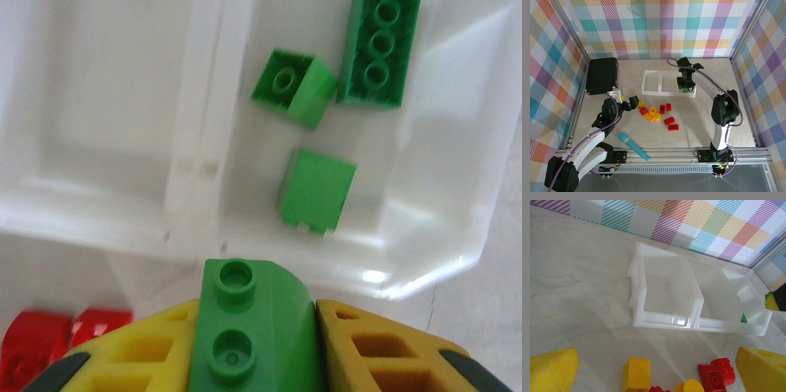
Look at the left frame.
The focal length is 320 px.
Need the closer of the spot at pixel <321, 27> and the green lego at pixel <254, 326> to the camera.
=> the green lego at pixel <254, 326>
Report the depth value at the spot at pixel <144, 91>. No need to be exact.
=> about 195 millimeters
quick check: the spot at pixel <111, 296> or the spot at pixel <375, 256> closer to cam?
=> the spot at pixel <375, 256>
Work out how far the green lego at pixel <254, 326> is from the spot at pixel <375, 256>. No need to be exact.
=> about 136 millimeters
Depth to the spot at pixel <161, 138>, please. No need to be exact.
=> about 199 millimeters
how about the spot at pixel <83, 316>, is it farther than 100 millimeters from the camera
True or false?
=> true
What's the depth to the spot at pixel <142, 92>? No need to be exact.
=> about 195 millimeters
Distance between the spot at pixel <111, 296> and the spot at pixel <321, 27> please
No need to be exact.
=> about 218 millimeters
